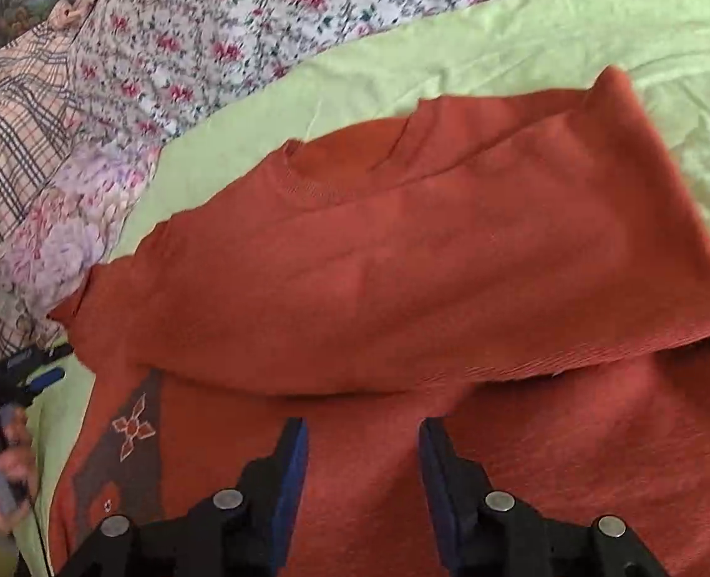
Estimate how far from the lens point (419, 180) is. -> I'd estimate 0.265 meters.
I want to know how far point (584, 458) is from the camera. -> 0.102 meters from the camera.
Estimate the camera's range to point (615, 358). -> About 0.111 meters.
Okay, how far behind point (392, 101) does point (89, 105) sit? -> Point (89, 105) sits 0.246 meters further back.
please estimate depth for point (389, 247) -> Around 0.223 meters.
How far from point (615, 358) is point (419, 180)? -> Around 0.189 meters, point to point.
Quick one: depth of point (548, 118)? -> I'd estimate 0.221 meters.
